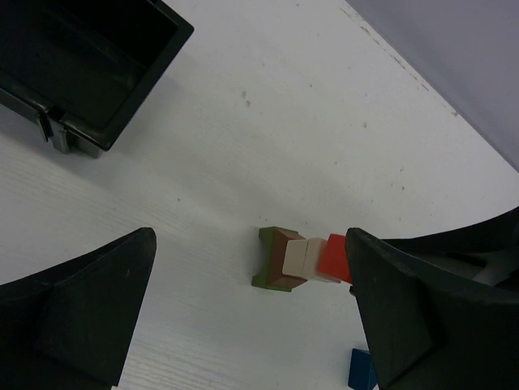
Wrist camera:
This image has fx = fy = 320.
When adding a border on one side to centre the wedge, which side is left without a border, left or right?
Left.
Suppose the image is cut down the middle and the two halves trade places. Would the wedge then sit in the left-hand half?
Yes.
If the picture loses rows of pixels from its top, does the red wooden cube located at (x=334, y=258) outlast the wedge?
No.
